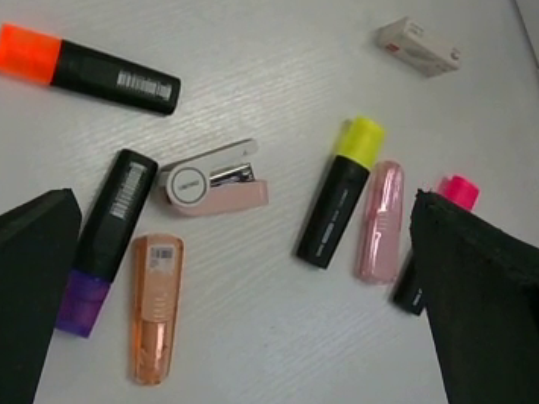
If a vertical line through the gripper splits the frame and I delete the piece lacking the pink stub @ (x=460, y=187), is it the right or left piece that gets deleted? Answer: left
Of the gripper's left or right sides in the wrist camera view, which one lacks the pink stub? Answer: left
